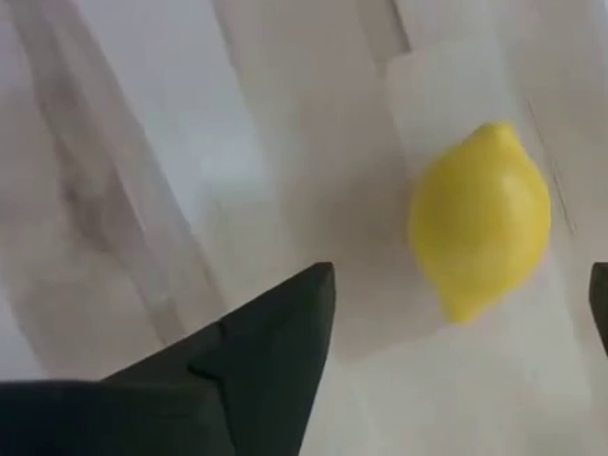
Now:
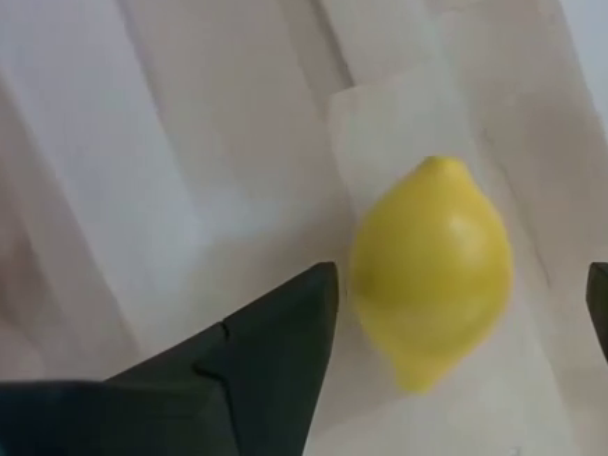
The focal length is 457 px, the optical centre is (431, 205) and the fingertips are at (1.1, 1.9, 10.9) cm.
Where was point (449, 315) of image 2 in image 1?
[494, 261]
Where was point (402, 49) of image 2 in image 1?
[456, 17]
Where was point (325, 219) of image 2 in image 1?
[381, 169]
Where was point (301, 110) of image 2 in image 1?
[362, 70]
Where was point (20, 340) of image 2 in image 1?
[112, 265]
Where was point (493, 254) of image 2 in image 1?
[537, 210]
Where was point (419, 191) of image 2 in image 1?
[475, 155]
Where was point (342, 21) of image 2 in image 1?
out of view
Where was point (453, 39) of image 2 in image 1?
[503, 12]
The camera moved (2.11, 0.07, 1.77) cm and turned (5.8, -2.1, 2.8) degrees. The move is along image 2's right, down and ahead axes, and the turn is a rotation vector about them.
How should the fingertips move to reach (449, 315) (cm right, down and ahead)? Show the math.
Match in image 1: (494, 261)
Lens distortion: small
Without the rotation = (494, 261) rotated by (-5.8, 2.1, -2.8) degrees = (516, 306)
Parallax in x = 516 - 449 = 67 px
Pixels from centre = 516 - 431 = 85 px
Depth = (focal length * move right - pixels from centre * move ahead) / parallax = (457 * 2.11 - 85 * 1.77) / 67 = (964.27 - 150.45) / 67 = 813.82 / 67 = 12.1 cm
Right of the camera = (x - centre x) * depth / focal length = (449 - 431) * 12.1 / 457 = 0.5 cm
Down from the camera = (y - centre y) * depth / focal length = (315 - 205) * 12.1 / 457 = 2.9 cm
From the fingertips = (right, down, depth) - fingertips = (0.5, 2.9, 12.1) - (1.1, 1.9, 10.9) = (-0.6, 1.0, 1.2) cm
Is that point where the fingertips would close? maybe
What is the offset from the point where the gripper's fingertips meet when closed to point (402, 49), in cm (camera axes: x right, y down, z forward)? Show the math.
Match in image 1: (456, 17)
Lens distortion: small
Without the rotation = (456, 17) rotated by (-5.8, 2.1, -2.8) degrees = (464, 67)
Parallax in x = 464 - 402 = 62 px
Pixels from centre = 464 - 431 = 33 px
Depth = (focal length * move right - pixels from centre * move ahead) / parallax = (457 * 2.11 - 33 * 1.77) / 62 = (964.27 - 58.41) / 62 = 905.86 / 62 = 14.6 cm
Right of the camera = (x - centre x) * depth / focal length = (402 - 431) * 14.6 / 457 = -0.9 cm
Down from the camera = (y - centre y) * depth / focal length = (49 - 205) * 14.6 / 457 = -5.0 cm
From the fingertips = (right, down, depth) - fingertips = (-0.9, -5.0, 14.6) - (1.1, 1.9, 10.9) = (-2.0, -6.9, 3.7) cm
Is that point where the fingertips would close? no
